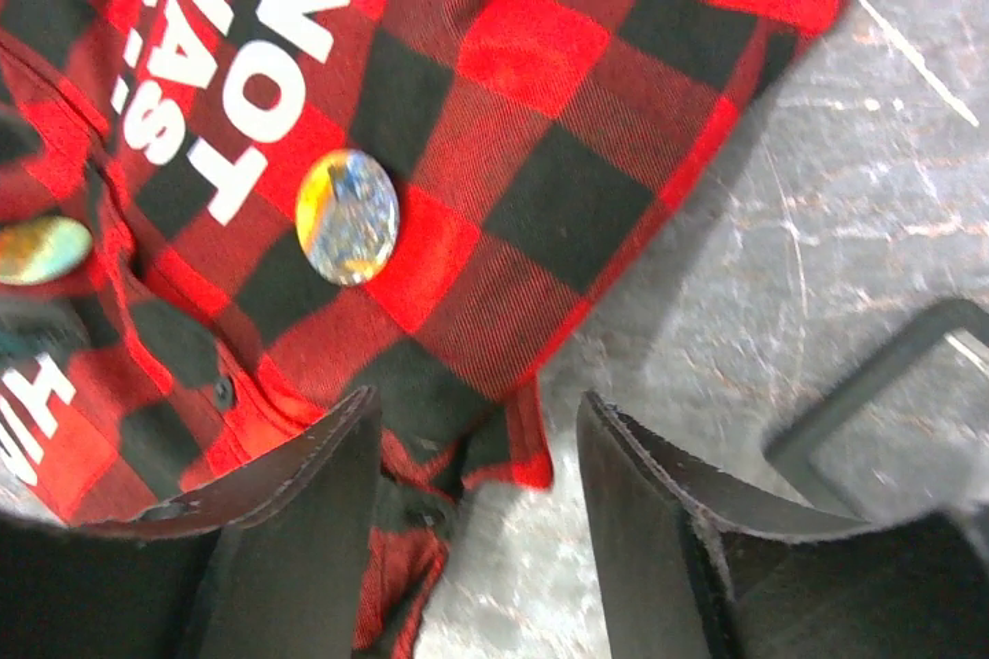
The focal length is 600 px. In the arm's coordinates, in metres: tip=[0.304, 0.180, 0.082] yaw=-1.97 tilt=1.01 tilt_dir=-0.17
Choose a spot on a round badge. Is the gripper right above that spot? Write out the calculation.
Round badge: pixel (348, 205)
Going straight down, the gripper lands at: (502, 396)
Gap right in the image ≈ -0.055 m
Gap up in the image ≈ 0.063 m
Image right, in the arm's axes = (cos(yaw), sin(yaw)) = (cos(-1.97), sin(-1.97)) = (-0.389, -0.921)
Image up, in the arm's axes = (-sin(yaw), cos(yaw)) = (0.921, -0.389)
Move = gap right · image right + gap up · image up = -0.055 · (-0.389, -0.921) + 0.063 · (0.921, -0.389) = (0.079, 0.026) m
Goal = tip + move = (0.304, 0.180) + (0.079, 0.026) = (0.383, 0.206) m
Distance to move = √(0.079² + 0.026²) = 0.083 m
Lined up (within 0.02 m)? 0.083 ≥ 0.02, so no
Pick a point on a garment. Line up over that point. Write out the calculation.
Garment: pixel (541, 113)
Going straight down, the gripper lands at: (502, 396)
Gap right in the image ≈ 0.012 m
Gap up in the image ≈ 0.081 m
Image right, in the arm's axes = (cos(yaw), sin(yaw)) = (cos(-1.97), sin(-1.97)) = (-0.389, -0.921)
Image up, in the arm's axes = (-sin(yaw), cos(yaw)) = (0.921, -0.389)
Move = gap right · image right + gap up · image up = 0.012 · (-0.389, -0.921) + 0.081 · (0.921, -0.389) = (0.070, -0.043) m
Goal = tip + move = (0.304, 0.180) + (0.070, -0.043) = (0.374, 0.137) m
Distance to move = √(0.070² + (-0.043)²) = 0.082 m
Lined up before moving (within 0.02 m)? 0.082 ≥ 0.02, so no
